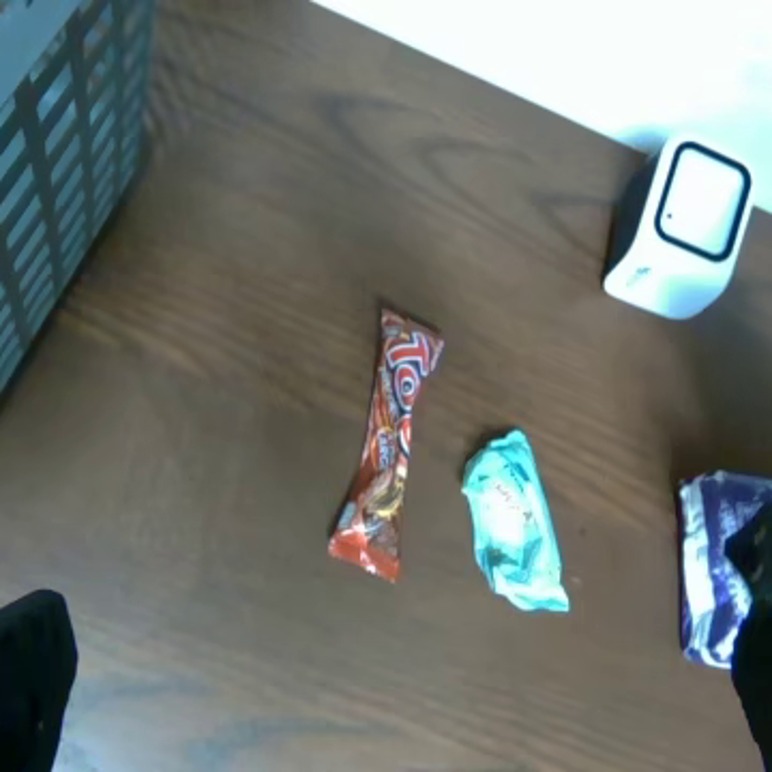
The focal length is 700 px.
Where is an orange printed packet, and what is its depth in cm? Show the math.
Position in the image: (363, 543)
Endpoints: (362, 565), (411, 319)
Span in pixels = sqrt((411 - 362)^2 + (565 - 319)^2) = 251 px
Physical span ≈ 17.2 cm
Distance from the camera = focal length * physical span / span in pixels = 700 * 17.2 / 251 = 48.0 cm
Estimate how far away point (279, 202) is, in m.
0.520
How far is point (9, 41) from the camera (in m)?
0.233
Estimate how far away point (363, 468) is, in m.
0.469
